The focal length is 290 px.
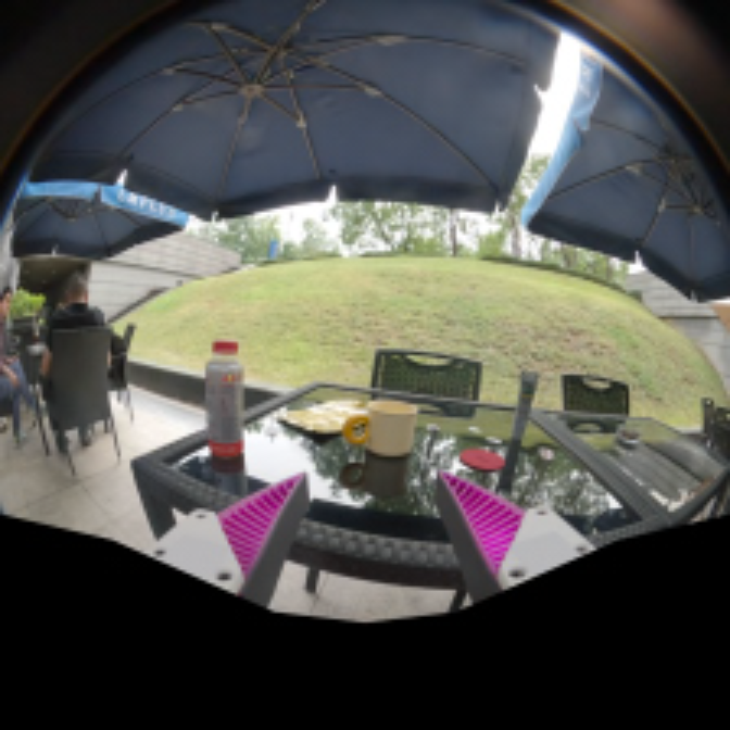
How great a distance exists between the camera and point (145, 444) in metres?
1.557

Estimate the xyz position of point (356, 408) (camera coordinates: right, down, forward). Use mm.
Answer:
(-22, 114, 725)

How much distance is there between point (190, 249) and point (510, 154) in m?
6.983

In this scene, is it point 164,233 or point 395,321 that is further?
point 395,321

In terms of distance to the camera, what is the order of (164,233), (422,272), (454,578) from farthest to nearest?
(422,272), (164,233), (454,578)

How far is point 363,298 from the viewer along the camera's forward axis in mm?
4611

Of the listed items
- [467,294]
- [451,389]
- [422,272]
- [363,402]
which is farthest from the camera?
[422,272]

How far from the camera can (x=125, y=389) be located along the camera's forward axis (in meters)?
1.727

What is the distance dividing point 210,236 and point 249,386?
16.908ft

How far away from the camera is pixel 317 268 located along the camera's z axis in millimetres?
5490

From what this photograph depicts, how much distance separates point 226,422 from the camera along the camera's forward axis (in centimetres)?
37.8

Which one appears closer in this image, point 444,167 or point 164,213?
point 444,167

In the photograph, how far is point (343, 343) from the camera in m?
3.780

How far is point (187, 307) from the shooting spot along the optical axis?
5117 millimetres

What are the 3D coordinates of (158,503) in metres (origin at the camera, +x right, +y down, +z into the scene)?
(-0.301, 0.202, 0.289)

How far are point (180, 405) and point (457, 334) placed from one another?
3.604 meters

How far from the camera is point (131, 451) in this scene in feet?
4.574

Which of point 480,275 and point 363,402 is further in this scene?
point 480,275

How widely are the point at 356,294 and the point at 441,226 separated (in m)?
2.124

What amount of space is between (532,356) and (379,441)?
3671 millimetres

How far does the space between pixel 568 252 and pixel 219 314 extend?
275.14 inches

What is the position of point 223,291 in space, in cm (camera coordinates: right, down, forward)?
(-299.4, -153.4, 534.6)

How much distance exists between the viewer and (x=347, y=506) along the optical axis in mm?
317
